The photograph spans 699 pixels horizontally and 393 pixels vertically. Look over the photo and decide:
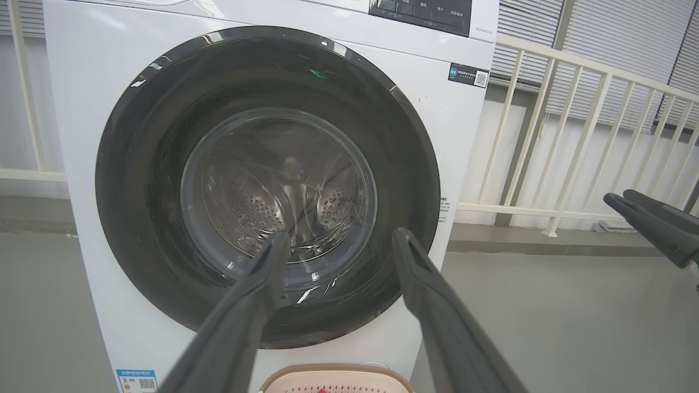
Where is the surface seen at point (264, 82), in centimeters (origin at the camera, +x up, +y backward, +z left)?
(16.4, -33.1, 11.1)

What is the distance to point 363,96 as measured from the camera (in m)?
0.348

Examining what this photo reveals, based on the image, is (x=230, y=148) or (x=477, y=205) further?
(x=477, y=205)

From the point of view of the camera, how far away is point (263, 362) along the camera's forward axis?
50.9 centimetres

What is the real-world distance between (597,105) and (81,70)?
6.722ft

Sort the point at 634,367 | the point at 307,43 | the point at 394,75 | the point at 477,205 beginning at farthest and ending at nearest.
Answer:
the point at 477,205 > the point at 634,367 > the point at 394,75 > the point at 307,43

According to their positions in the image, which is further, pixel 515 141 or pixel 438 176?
pixel 515 141

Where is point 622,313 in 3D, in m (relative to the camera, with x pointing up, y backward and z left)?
(-0.425, -1.063, -1.131)

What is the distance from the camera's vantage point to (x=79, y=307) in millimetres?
746

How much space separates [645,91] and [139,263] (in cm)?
238.8

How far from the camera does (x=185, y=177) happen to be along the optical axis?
0.388 m

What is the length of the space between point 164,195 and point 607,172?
227.7cm

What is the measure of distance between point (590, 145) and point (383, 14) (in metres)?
1.836

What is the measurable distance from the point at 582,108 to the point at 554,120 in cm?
15.7

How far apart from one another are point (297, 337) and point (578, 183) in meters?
1.954

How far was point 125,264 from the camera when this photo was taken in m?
0.372

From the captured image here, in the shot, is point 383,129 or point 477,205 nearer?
point 383,129

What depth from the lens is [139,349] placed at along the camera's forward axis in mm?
458

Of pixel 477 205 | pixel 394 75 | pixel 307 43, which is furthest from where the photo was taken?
pixel 477 205

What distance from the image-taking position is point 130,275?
380mm

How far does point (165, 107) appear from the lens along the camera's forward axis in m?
0.318

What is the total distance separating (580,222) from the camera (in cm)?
177.0

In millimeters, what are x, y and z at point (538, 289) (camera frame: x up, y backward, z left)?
(-349, -1184, -840)
